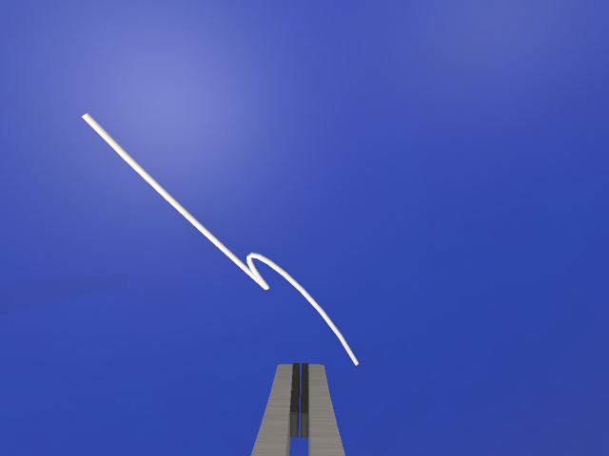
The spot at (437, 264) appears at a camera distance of 10.2 inches.
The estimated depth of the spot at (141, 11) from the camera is 6.2 inches.
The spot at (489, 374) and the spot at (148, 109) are 15.6 inches apart.
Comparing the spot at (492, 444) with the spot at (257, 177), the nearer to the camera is the spot at (257, 177).
